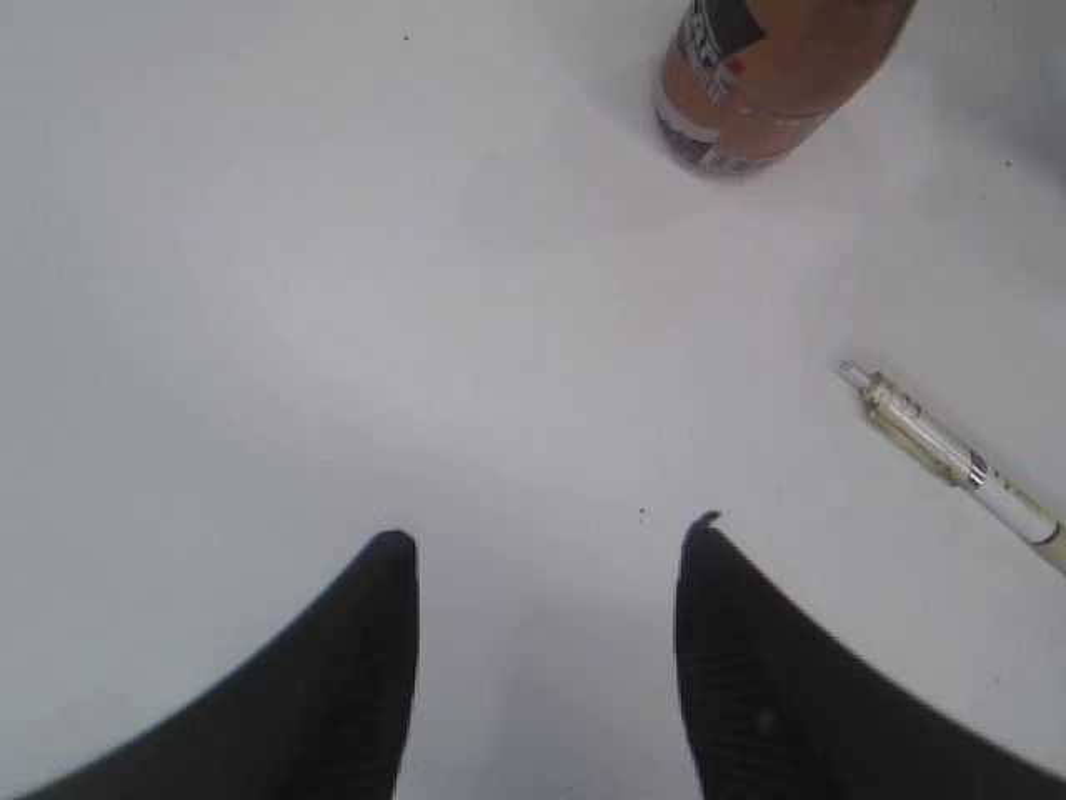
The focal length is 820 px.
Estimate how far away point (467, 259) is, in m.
0.29
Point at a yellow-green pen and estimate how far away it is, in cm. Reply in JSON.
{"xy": [953, 465], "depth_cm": 29.4}
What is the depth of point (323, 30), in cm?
29.5
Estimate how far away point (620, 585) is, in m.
0.29
